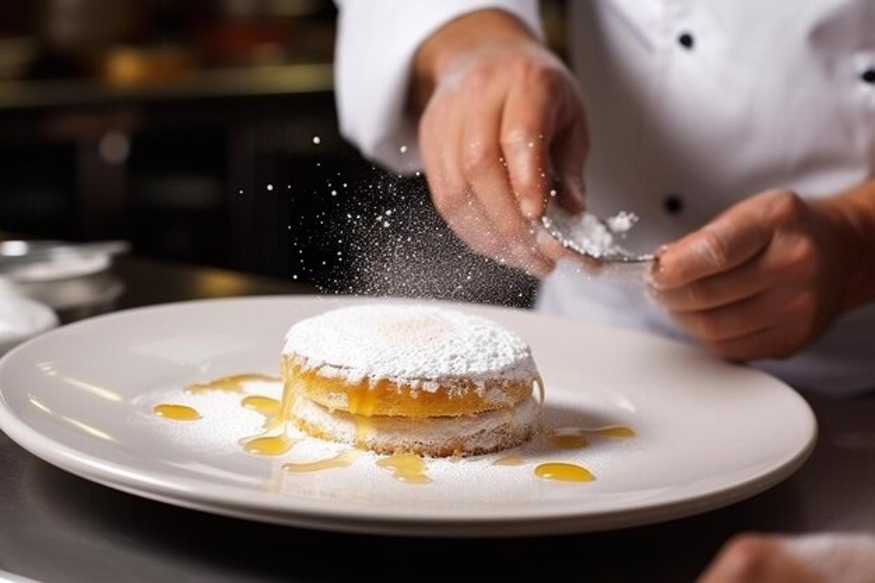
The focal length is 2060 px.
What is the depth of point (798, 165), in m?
1.045
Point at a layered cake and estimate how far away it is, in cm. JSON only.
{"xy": [411, 379], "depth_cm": 74.3}
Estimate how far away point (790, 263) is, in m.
0.862
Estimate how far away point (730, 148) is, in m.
1.050
